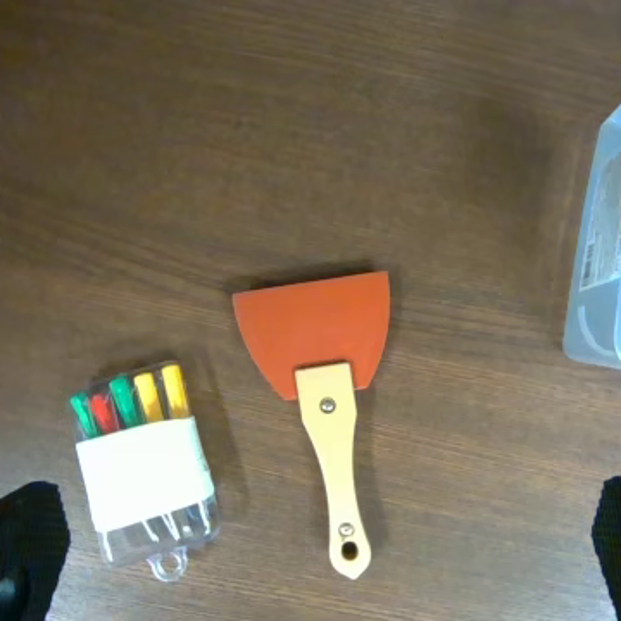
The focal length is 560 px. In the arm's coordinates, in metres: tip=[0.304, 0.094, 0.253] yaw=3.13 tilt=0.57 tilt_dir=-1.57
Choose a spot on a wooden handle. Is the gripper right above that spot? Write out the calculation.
Wooden handle: at (326, 394)
Spot straight below the gripper: (336, 411)
Error right in the image: about -0.006 m
Error up in the image: about 0.011 m
Image right, in the arm's axes = (cos(yaw), sin(yaw)) = (cos(3.13), sin(3.13)) = (-1.000, 0.012)
Image up, in the arm's axes = (-sin(yaw), cos(yaw)) = (-0.012, -1.000)
Move = error right * image right + error up * image up = -0.006 * (-1.000, 0.012) + 0.011 * (-0.012, -1.000) = (0.006, -0.011) m
Target = tip + move = (0.304, 0.094) + (0.006, -0.011) = (0.310, 0.083) m
Length of the move = sqrt(0.006^2 + (-0.011)^2) = 0.013 m
Lined up (within 0.02 m)? 0.013 < 0.02, so yes
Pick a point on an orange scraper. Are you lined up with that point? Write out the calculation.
Orange scraper: at (316, 321)
Spot straight below the gripper: (336, 411)
Error right in the image: about -0.013 m
Error up in the image: about 0.056 m
Image right, in the arm's axes = (cos(yaw), sin(yaw)) = (cos(3.13), sin(3.13)) = (-1.000, 0.012)
Image up, in the arm's axes = (-sin(yaw), cos(yaw)) = (-0.012, -1.000)
Move = error right * image right + error up * image up = -0.013 * (-1.000, 0.012) + 0.056 * (-0.012, -1.000) = (0.012, -0.056) m
Target = tip + move = (0.304, 0.094) + (0.012, -0.056) = (0.316, 0.038) m
Length of the move = sqrt(0.012^2 + (-0.056)^2) = 0.057 m
Lined up (within 0.02 m)? 0.057 >= 0.02, so no
